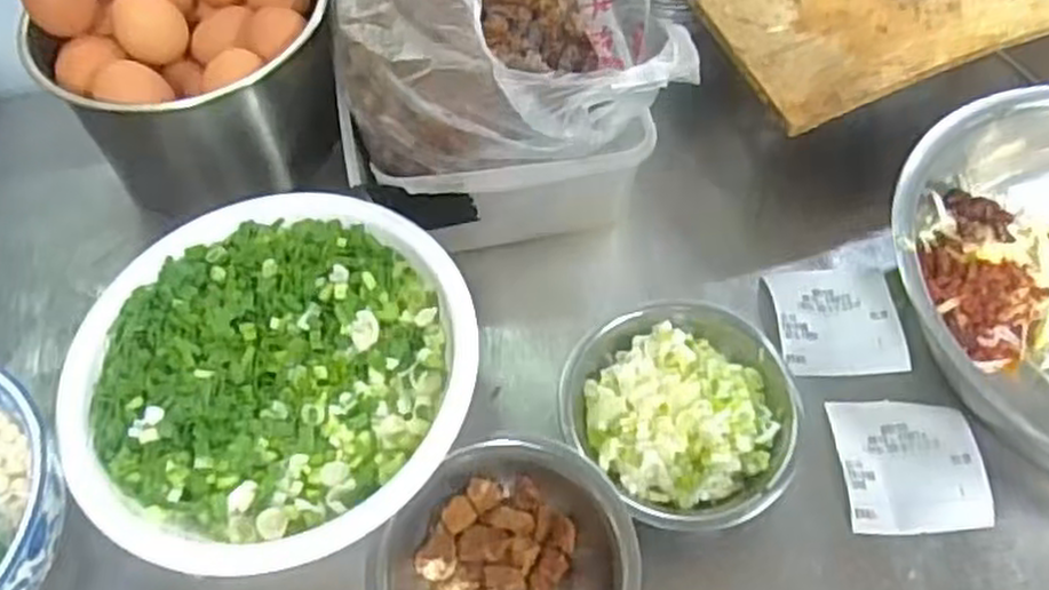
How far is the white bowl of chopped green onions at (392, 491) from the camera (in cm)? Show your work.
Edge pixels: (57, 385), (474, 385)
Physical size ~ 24.1 cm
Size in pixels = 474 - 57 = 417 px
Focal length ~ 860 px
Depth = focal length * physical size / size in pixels = 860 * 24.1 / 417 = 49.7 cm
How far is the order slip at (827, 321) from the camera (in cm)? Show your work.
Edge pixels: (761, 278), (911, 369)
Physical size ~ 11.0 cm
Size in pixels = sqrt((911 - 761)**2 + (369 - 278)**2) = 175 px
Depth = focal length * physical size / size in pixels = 860 * 11.0 / 175 = 54.1 cm
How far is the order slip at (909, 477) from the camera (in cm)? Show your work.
Edge pixels: (825, 403), (994, 525)
Physical size ~ 11.7 cm
Size in pixels = sqrt((994 - 825)**2 + (525 - 403)**2) = 208 px
Depth = focal length * physical size / size in pixels = 860 * 11.7 / 208 = 48.4 cm
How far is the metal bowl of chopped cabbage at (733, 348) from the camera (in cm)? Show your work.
Edge pixels: (558, 415), (800, 415)
Physical size ~ 13.7 cm
Size in pixels = 800 - 558 = 242 px
Depth = focal length * physical size / size in pixels = 860 * 13.7 / 242 = 48.7 cm
